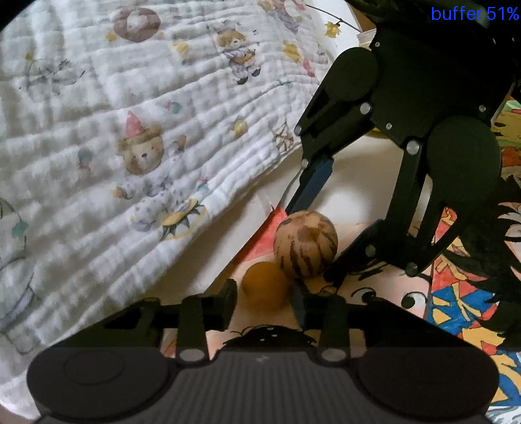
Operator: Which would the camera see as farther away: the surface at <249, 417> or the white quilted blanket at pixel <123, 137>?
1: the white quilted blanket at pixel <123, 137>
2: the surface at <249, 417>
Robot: 1
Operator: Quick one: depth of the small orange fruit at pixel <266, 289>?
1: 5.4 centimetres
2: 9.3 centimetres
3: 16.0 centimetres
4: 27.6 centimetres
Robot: 3
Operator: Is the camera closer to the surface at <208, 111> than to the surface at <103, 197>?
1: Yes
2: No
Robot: 2
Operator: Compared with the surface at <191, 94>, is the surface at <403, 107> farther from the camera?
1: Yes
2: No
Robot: 2
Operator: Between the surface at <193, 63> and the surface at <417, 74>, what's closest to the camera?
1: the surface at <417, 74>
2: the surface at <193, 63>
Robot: 1
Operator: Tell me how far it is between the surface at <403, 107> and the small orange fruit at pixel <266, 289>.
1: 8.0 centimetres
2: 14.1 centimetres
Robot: 2
